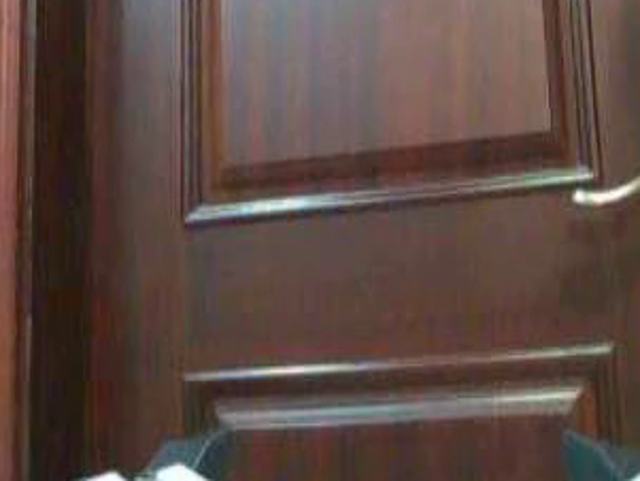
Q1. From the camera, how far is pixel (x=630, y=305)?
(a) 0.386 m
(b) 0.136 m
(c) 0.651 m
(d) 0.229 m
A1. (c)

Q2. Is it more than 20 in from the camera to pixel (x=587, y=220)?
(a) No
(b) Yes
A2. (b)

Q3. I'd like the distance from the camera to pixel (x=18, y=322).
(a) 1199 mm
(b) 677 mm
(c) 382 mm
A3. (b)

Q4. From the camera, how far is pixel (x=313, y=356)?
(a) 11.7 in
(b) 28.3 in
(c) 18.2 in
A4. (b)

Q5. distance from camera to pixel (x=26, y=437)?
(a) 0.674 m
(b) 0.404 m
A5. (a)

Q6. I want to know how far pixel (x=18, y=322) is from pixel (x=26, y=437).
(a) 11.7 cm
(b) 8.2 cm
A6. (b)

